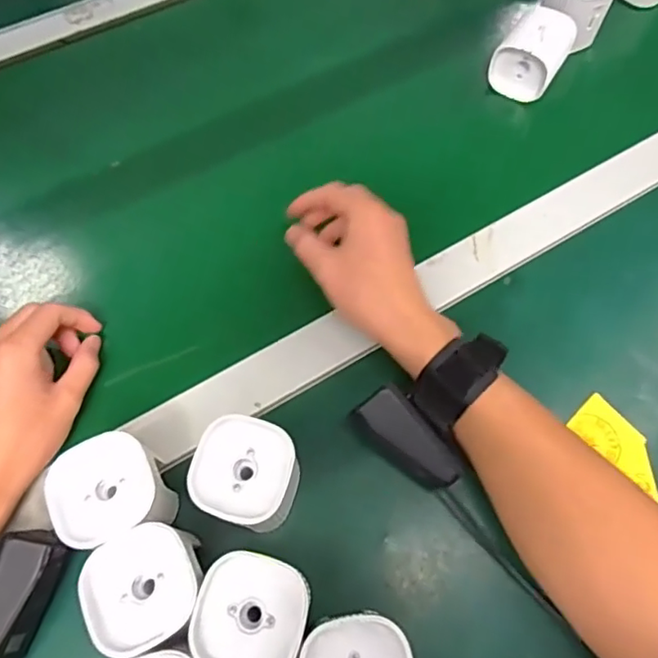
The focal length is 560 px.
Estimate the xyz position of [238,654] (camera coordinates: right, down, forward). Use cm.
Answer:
(-4.4, 15.7, 28.9)

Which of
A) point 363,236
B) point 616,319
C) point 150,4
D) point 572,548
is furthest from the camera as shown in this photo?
point 150,4

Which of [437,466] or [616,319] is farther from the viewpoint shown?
[616,319]

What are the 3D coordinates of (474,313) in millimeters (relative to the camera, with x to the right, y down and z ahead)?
(111, -13, 431)

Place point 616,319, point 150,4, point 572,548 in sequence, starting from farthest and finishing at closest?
point 150,4, point 616,319, point 572,548

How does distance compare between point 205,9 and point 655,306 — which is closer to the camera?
point 655,306

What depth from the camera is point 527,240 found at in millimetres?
446

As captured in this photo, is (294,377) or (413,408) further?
(294,377)

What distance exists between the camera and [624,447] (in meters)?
0.385

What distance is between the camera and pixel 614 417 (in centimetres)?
39.2

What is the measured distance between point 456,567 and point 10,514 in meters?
0.276

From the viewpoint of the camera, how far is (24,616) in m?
0.317

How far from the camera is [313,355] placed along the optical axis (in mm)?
410

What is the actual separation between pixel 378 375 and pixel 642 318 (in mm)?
211

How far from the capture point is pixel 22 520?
1.204 feet

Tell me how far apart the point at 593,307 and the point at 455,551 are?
209mm

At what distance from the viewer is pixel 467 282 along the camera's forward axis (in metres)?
0.430

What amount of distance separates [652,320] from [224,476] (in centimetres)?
33.6

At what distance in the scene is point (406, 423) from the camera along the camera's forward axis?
352 mm

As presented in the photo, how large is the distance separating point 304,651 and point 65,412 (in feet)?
0.682

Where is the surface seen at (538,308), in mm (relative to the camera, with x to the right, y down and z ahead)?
(161, -17, 437)

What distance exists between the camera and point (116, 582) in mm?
300

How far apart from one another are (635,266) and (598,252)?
0.030 metres
